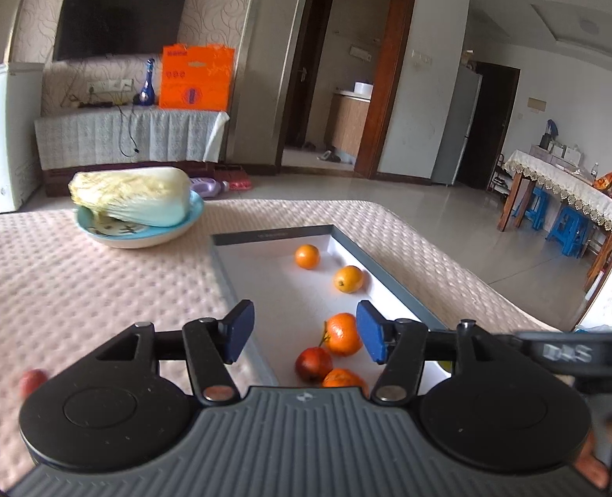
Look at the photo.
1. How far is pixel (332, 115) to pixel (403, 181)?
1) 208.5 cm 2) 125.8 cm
2
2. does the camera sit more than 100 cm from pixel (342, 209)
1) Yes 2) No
2
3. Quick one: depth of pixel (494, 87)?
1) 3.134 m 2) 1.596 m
1
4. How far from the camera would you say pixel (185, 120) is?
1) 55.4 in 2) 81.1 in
1
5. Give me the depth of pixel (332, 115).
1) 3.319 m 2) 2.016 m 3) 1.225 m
1
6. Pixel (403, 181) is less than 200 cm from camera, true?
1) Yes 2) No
2
